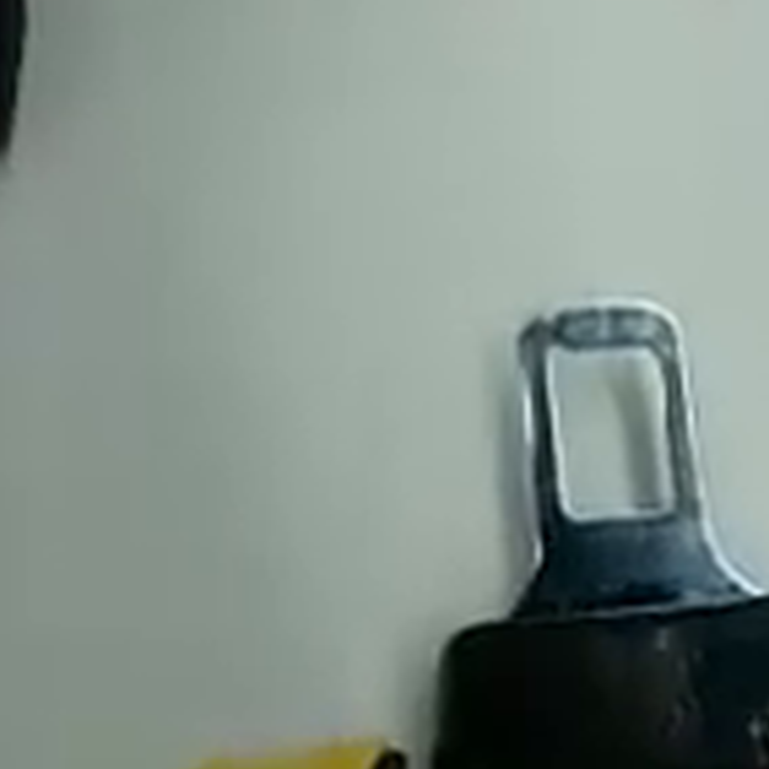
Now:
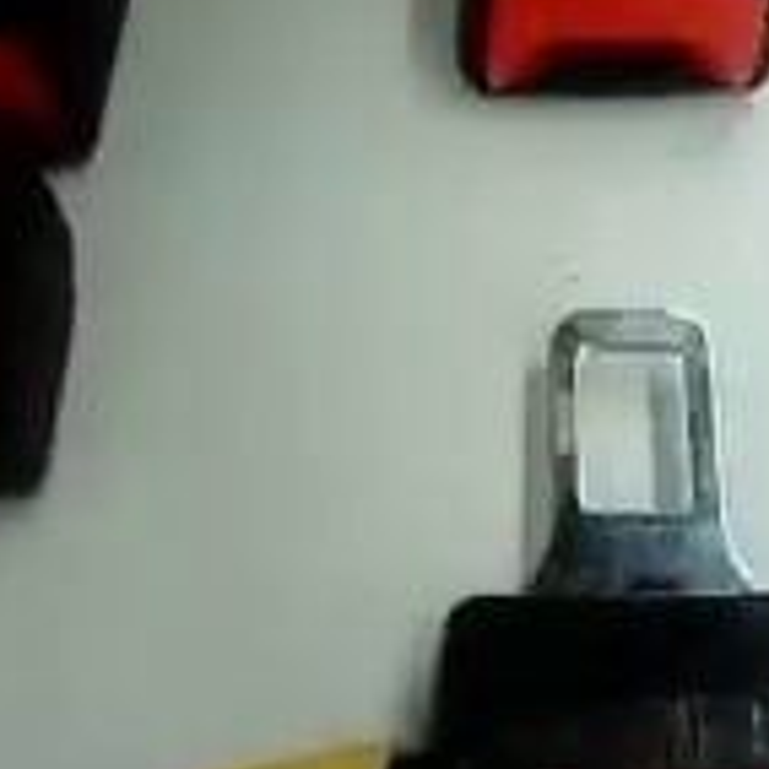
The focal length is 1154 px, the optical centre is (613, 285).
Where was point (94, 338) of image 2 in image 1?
[43, 41]
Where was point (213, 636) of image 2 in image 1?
[149, 241]
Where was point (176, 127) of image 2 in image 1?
out of view
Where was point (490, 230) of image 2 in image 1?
out of view
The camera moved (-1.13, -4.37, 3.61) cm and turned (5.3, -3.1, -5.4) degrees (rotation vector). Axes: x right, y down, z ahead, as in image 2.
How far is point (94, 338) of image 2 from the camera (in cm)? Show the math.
In image 1: (43, 41)
Lens distortion: too large to triangulate
Depth by eye ≈ 16.2 cm
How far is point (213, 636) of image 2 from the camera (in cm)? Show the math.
In image 1: (149, 241)
Lens distortion: too large to triangulate
Depth by eye ≈ 14.2 cm
